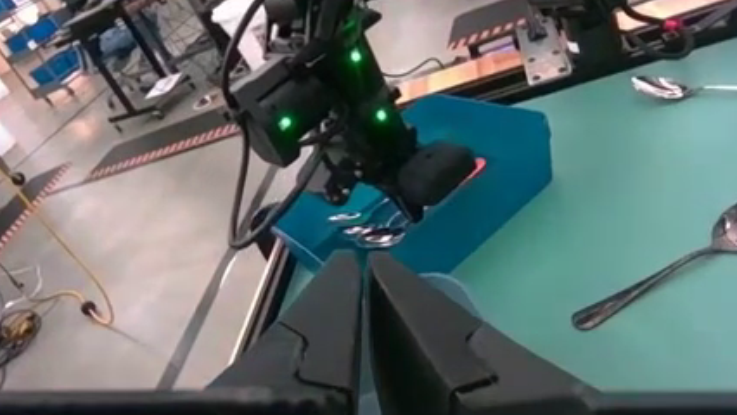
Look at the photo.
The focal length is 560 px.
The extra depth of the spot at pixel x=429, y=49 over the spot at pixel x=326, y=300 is 300.5 centimetres.
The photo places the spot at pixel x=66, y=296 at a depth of 268.8 centimetres.
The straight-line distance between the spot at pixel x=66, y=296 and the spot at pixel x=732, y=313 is 291.0 centimetres.
